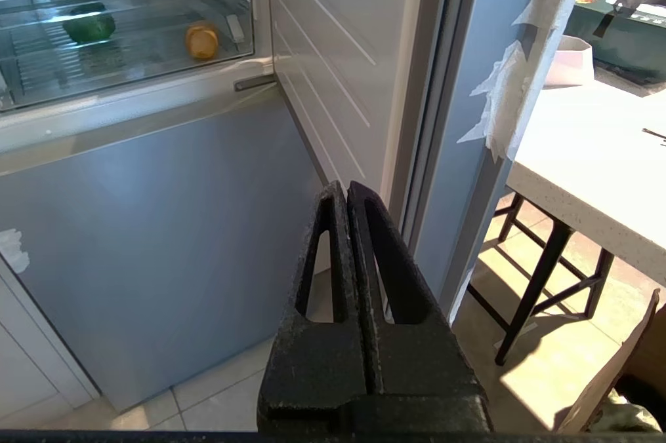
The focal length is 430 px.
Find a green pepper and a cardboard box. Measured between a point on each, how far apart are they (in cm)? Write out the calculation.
Green pepper: pixel (88, 29), depth ≈ 68.8 cm
Cardboard box: pixel (657, 42), depth ≈ 68.0 cm
Offset across the image ≈ 91.7 cm
Depth offset = 68.8 − 68.0 = 0.8 cm
Distance = √(offset across the image² + depth offset²) = √(91.7² + 0.8²) = 91.7 cm
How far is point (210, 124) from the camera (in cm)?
79.2
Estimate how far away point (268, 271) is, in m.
1.13
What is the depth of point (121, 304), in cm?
92.4
